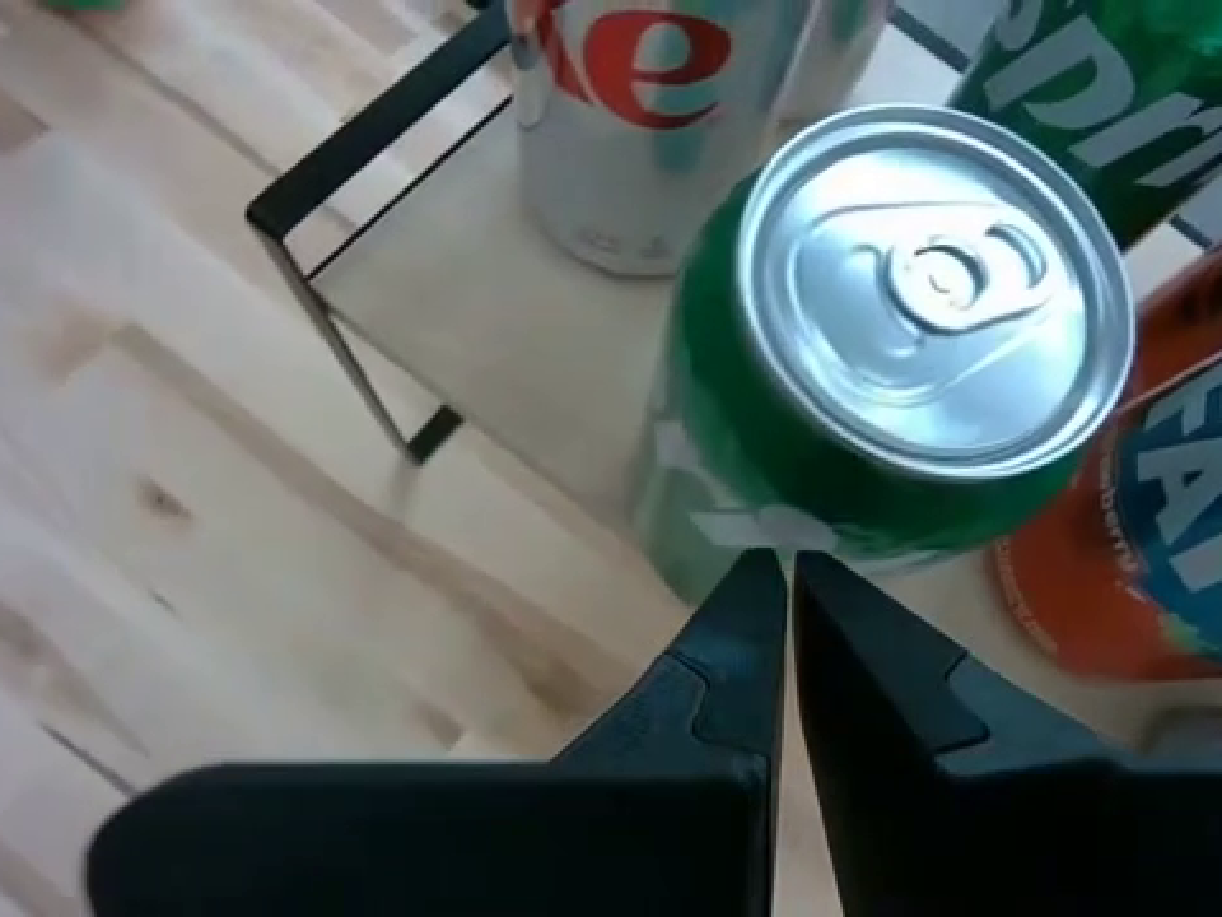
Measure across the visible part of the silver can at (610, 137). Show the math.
Physical size ~ 5.9 cm
Endpoints: (520, 137), (767, 137)
Apparent size = 767 - 520 = 247 px
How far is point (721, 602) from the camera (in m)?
0.087
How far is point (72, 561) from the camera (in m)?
0.317
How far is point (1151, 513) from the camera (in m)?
0.159
